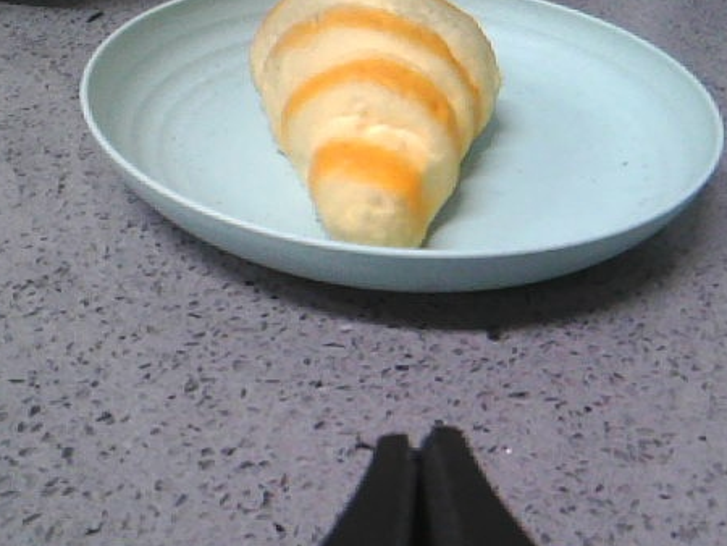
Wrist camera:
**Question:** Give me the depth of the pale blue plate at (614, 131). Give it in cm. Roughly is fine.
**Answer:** 28cm.

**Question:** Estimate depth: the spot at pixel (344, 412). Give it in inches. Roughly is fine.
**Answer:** Roughly 7in.

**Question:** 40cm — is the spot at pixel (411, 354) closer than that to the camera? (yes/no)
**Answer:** Yes

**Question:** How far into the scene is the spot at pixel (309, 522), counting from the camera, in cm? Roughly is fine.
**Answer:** About 16cm.

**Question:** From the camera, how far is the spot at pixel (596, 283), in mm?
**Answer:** Roughly 219mm from the viewpoint.

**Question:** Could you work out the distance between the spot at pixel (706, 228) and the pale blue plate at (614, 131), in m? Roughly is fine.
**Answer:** I get 0.05m.

